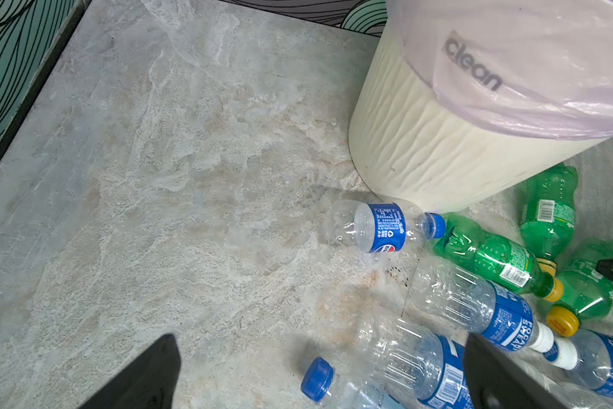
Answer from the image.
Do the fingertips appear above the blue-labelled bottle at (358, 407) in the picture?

Yes.

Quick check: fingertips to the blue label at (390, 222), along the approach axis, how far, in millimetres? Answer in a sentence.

Only counting the approach direction, the blue label at (390, 222) is forward of the fingertip plane by 222 mm.

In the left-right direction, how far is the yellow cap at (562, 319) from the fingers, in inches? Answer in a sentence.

The lateral move that lines the hand up with the yellow cap at (562, 319) is 11.7 in right.

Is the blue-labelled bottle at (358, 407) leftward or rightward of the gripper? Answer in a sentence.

Relative to the gripper, the blue-labelled bottle at (358, 407) is on the right.

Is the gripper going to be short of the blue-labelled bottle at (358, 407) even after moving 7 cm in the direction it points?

Yes.

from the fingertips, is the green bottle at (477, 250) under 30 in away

Yes.

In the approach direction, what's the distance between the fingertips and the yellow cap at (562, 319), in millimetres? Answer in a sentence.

Along the tool axis, the yellow cap at (562, 319) sits beyond the tool tip by 182 mm.

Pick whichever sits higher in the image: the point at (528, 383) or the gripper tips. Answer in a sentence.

In the image, the gripper tips appear higher than the point at (528, 383).

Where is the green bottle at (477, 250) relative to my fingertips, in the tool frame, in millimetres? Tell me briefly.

It's 196 mm right, 149 mm down and 221 mm forward.

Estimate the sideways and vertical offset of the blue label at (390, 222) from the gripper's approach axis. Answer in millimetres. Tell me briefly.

It's 84 mm right and 111 mm down.

